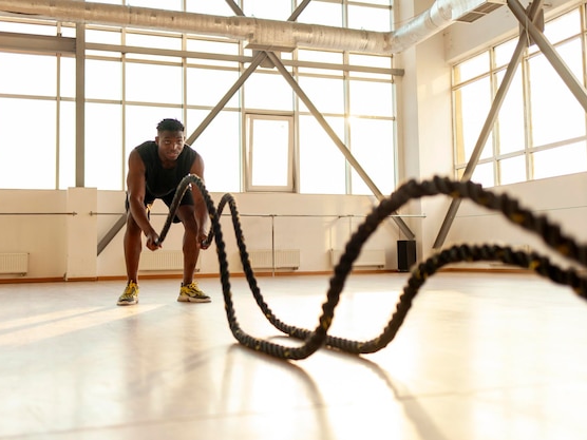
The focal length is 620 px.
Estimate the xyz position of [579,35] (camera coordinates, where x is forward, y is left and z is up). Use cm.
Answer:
(873, -403, 261)

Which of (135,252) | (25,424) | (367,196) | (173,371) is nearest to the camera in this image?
(25,424)

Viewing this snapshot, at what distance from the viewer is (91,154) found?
989cm

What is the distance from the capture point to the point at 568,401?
1.38m

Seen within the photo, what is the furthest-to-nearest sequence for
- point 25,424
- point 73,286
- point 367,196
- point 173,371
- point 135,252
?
point 367,196 > point 73,286 > point 135,252 > point 173,371 > point 25,424

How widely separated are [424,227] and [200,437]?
33.3ft

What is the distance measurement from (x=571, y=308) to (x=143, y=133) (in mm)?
8017

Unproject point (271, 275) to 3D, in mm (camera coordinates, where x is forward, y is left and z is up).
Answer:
(10232, 355, -920)

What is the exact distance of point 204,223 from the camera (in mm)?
3911

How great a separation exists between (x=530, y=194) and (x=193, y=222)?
6509mm

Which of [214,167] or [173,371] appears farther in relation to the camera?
[214,167]

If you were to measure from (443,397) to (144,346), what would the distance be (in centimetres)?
124

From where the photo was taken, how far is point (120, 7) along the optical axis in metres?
8.47

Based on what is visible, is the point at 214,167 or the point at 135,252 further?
the point at 214,167

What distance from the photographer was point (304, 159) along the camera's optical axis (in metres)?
11.1

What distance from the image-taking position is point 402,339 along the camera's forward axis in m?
2.41

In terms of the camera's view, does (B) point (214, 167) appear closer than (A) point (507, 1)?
No

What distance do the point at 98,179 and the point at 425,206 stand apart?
18.4ft

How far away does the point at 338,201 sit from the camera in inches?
429

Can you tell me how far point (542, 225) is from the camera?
2.31 ft

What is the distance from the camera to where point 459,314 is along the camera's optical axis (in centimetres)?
334

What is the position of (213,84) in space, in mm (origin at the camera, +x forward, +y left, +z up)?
(10618, 1359, 2304)

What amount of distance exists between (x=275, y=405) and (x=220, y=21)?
8.17 meters
